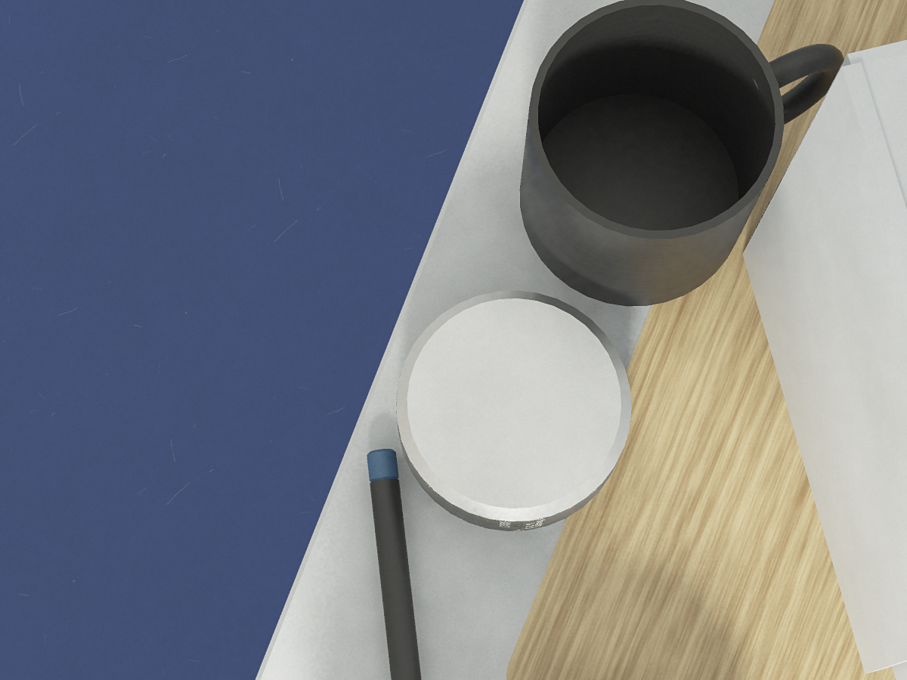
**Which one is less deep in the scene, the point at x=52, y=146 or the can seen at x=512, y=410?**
can seen at x=512, y=410

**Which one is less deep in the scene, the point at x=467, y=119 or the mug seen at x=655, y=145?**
mug seen at x=655, y=145

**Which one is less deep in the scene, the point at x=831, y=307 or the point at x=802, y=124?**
point at x=831, y=307

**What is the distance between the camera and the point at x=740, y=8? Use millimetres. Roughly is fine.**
811

